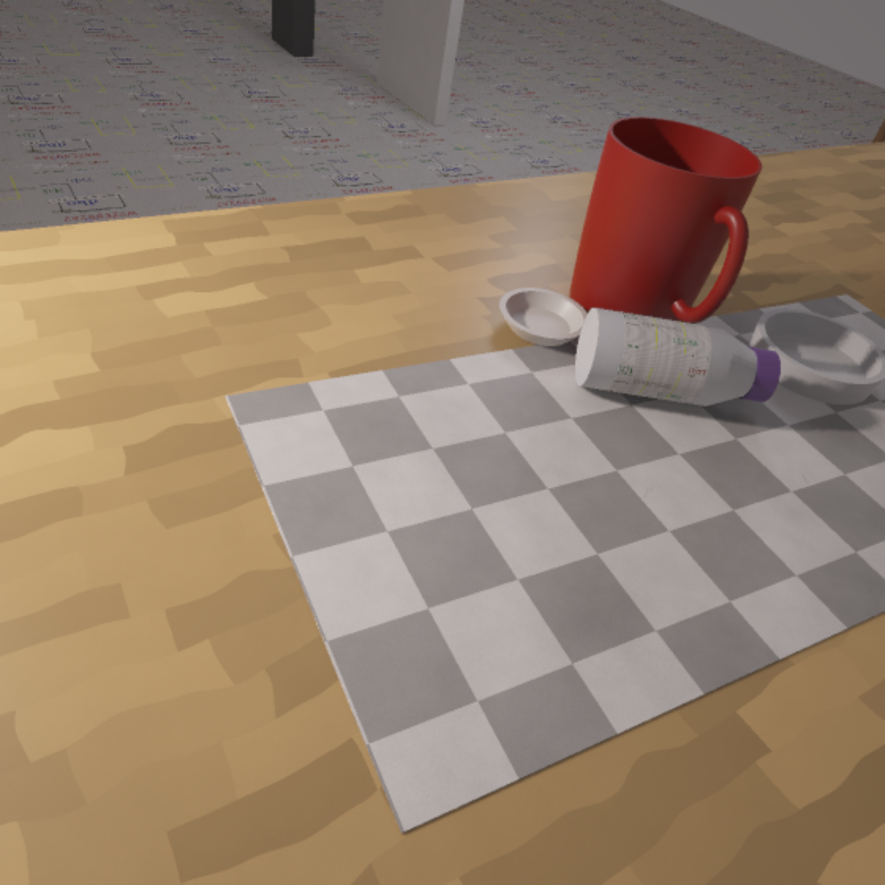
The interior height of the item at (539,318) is 0.3 in.
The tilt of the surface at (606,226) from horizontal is 87°.
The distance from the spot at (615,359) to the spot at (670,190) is 4.0 in.
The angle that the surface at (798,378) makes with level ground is 85°.
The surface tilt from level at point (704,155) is 89°.
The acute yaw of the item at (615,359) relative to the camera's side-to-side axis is 3°.
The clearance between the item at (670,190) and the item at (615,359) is 0.6 in.
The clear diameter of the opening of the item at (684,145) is 3.4 in.
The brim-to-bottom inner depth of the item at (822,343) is 0.6 in.
